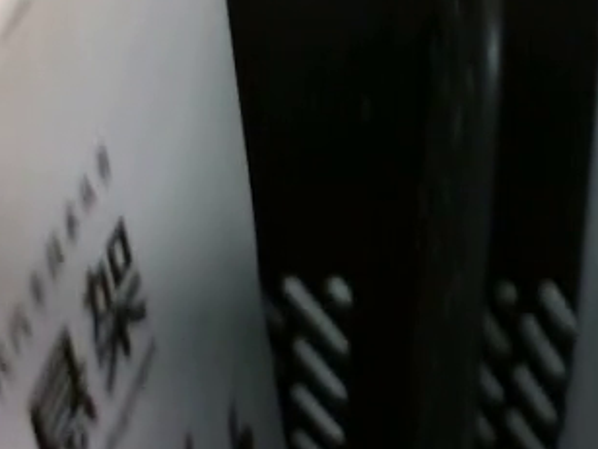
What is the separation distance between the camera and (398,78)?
0.898 ft

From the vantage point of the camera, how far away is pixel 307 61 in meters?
0.28

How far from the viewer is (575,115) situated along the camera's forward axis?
0.889 ft

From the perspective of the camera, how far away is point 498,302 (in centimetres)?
30.3

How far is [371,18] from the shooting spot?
0.27 metres

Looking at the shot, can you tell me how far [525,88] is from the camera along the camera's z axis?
0.27 metres

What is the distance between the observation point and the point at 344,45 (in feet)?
0.89

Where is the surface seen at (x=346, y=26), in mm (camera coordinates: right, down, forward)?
(11, -45, 269)

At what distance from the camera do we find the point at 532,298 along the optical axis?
301 mm

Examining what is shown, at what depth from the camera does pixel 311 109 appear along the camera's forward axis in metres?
0.28
